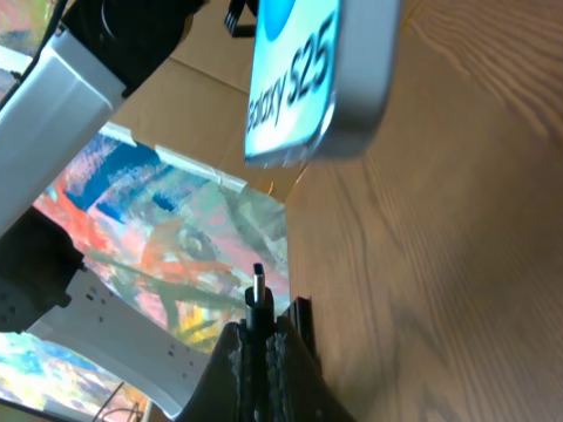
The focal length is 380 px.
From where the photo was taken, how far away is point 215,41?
725 millimetres

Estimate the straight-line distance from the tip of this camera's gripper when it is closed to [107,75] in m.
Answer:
0.212

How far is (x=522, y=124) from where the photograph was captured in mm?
382

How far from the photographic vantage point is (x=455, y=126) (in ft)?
1.540

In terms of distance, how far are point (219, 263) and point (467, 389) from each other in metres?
0.842

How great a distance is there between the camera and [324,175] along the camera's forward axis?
2.545 feet

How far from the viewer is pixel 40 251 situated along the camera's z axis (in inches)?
12.80

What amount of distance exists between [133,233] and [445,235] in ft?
2.788

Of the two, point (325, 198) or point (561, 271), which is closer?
point (561, 271)

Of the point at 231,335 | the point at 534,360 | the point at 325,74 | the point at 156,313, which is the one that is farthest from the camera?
the point at 156,313

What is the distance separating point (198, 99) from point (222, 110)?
0.181 feet

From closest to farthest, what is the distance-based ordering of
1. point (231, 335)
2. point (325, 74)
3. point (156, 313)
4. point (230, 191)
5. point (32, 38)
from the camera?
point (325, 74) → point (231, 335) → point (32, 38) → point (230, 191) → point (156, 313)

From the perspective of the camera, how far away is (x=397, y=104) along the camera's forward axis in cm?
61.5

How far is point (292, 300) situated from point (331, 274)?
123mm

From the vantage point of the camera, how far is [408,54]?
2.114ft

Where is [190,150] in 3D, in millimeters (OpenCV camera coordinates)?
(-212, -140, 866)

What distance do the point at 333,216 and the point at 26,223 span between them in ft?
1.546

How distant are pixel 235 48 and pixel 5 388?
177.4cm

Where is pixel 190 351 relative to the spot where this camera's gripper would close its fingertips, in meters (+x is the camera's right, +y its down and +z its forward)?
(-0.094, 0.124, 0.328)

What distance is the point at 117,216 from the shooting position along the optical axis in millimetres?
993

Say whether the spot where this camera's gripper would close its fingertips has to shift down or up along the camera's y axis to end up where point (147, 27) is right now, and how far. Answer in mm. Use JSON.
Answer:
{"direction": "up", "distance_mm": 145}

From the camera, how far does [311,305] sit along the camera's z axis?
62.4 cm

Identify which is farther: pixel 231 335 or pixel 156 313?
pixel 156 313

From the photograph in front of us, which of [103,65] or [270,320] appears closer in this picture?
[270,320]

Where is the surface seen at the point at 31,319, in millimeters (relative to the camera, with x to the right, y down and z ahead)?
(-225, 98, 320)

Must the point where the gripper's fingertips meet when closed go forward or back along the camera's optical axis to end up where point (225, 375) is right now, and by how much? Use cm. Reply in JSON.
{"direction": "back", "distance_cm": 2.6}

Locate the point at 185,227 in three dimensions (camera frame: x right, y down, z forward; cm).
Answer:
(-26.2, 4.6, 102.2)
